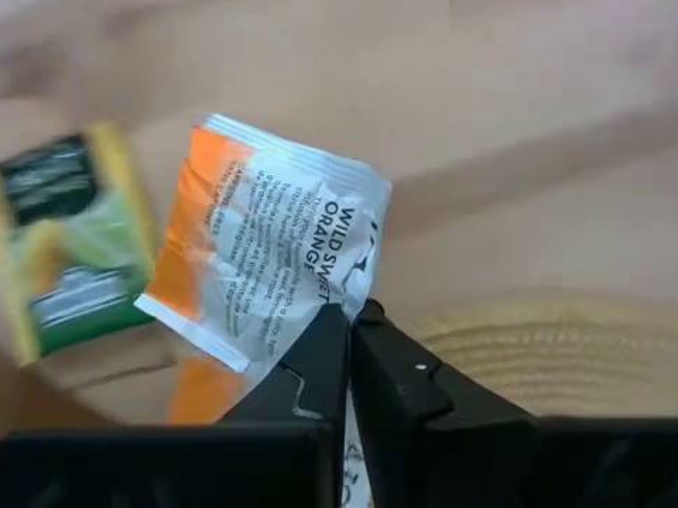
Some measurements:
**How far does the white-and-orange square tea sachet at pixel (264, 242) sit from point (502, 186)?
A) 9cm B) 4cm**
A

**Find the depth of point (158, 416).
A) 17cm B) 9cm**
A

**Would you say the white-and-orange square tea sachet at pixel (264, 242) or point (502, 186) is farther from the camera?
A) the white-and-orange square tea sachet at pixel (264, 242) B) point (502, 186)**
B

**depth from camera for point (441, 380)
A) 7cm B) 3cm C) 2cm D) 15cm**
A

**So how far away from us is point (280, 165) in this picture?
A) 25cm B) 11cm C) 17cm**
B

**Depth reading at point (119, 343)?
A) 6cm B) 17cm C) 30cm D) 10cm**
B

